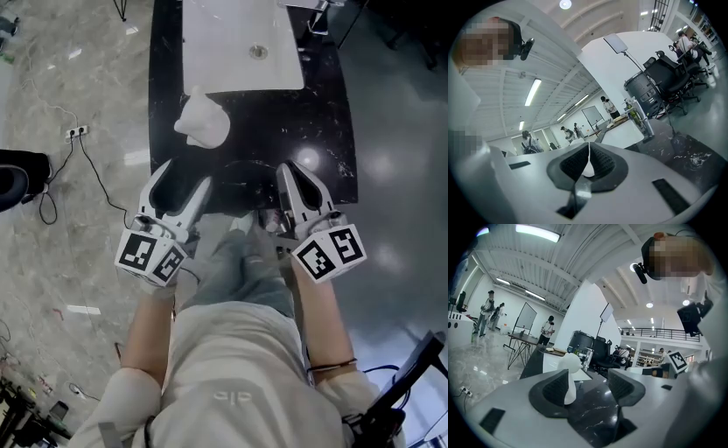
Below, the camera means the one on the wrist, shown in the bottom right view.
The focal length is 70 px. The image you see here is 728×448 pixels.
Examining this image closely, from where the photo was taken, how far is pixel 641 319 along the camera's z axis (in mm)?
5570

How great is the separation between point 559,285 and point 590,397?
3.300m

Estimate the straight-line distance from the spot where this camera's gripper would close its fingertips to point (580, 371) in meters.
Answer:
0.440

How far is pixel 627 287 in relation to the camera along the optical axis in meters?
4.261

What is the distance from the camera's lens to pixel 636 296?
4.689 metres

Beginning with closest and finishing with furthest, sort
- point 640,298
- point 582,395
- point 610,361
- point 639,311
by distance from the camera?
point 582,395, point 610,361, point 640,298, point 639,311

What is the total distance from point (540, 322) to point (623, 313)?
7838 millimetres

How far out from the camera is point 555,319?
14.005 ft

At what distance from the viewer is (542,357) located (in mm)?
439

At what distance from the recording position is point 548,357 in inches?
19.70

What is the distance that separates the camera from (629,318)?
20.194 ft

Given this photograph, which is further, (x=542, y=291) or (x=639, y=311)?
(x=639, y=311)

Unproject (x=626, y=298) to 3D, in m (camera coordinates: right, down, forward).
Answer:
(3.670, -3.816, 5.356)

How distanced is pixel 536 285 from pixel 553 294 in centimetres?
102.1

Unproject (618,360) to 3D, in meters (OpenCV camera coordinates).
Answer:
(1.216, 0.986, 2.554)

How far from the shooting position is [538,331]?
364.0cm

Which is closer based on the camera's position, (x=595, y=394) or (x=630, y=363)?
(x=595, y=394)

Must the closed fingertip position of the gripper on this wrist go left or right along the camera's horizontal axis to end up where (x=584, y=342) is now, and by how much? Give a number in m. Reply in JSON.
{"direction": "left", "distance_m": 0.132}

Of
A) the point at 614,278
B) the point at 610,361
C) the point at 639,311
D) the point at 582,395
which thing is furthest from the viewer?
the point at 639,311

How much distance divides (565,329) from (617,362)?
2.391 meters

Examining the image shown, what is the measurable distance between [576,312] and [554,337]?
3641 mm

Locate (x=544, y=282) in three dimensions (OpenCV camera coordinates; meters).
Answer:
(-1.973, -2.421, 2.094)

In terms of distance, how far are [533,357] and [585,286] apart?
1905mm

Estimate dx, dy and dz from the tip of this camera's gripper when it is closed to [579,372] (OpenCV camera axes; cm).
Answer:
(-8.3, 21.3, 35.0)

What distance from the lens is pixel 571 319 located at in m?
1.410

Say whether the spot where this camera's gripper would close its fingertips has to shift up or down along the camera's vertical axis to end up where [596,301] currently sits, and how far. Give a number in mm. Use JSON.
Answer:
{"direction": "up", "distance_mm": 1610}

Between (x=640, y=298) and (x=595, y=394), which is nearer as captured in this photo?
(x=595, y=394)
